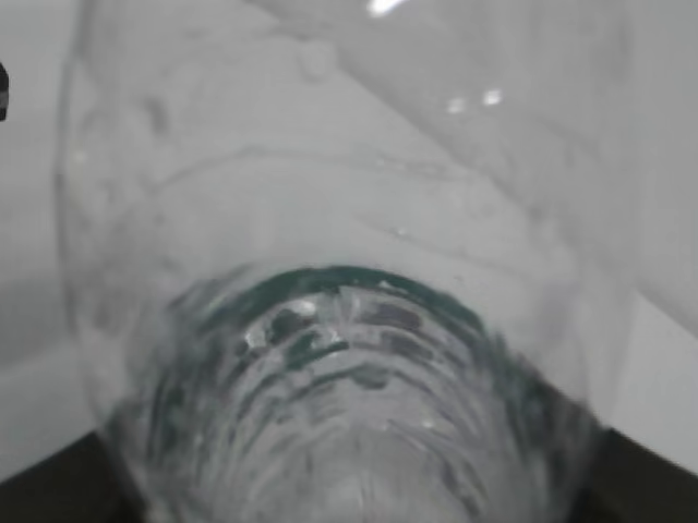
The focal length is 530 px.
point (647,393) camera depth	361 millimeters
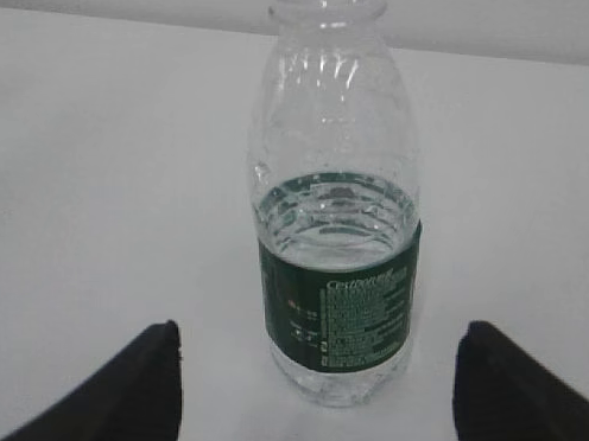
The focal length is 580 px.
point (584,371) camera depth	245 millimeters
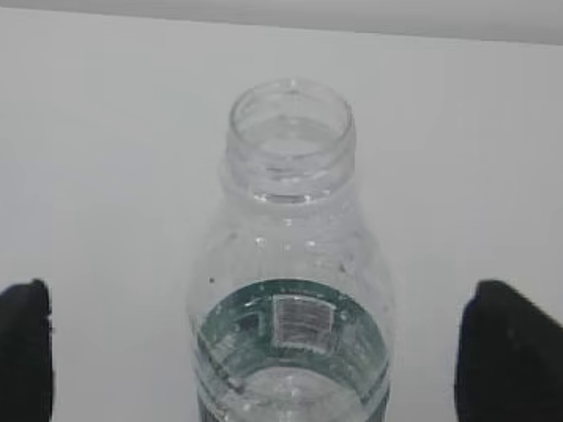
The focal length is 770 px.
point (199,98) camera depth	445 millimeters
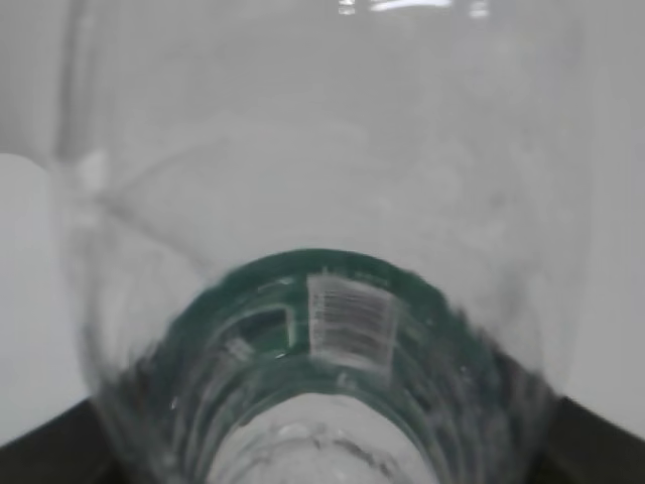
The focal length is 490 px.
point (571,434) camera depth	69 millimeters
